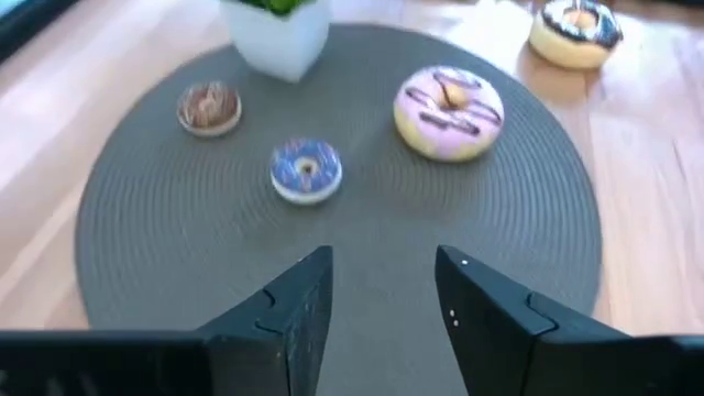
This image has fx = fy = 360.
Horizontally, the purple donut at column 306, row 169 is offset from the gripper to the left.
The camera's distance to the purple donut at column 306, row 169 comes out to 25.4cm.
